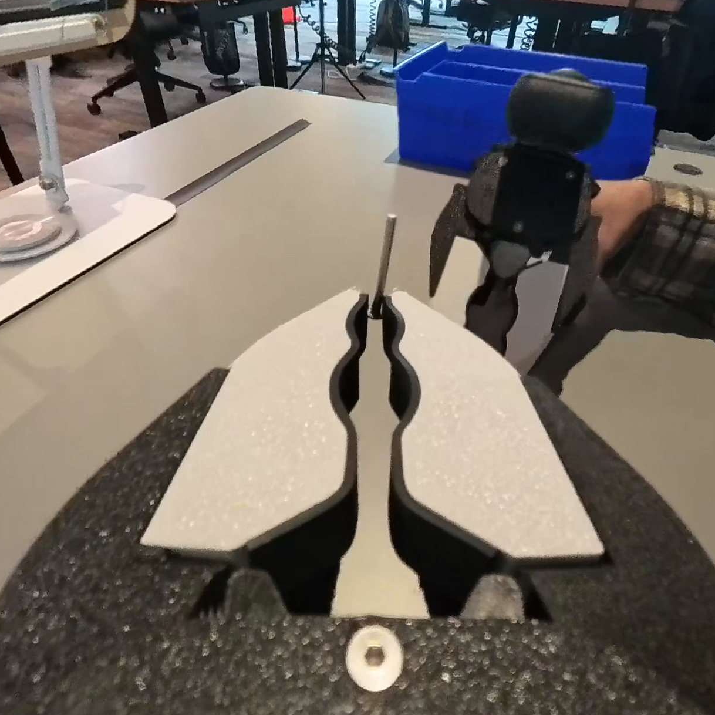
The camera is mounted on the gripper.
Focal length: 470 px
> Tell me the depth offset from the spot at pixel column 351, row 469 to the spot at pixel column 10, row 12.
250 mm
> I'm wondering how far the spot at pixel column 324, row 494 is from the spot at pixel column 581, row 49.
2069 mm
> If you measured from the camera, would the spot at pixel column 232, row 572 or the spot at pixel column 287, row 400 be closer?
The spot at pixel column 232, row 572
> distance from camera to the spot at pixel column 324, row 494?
72 mm
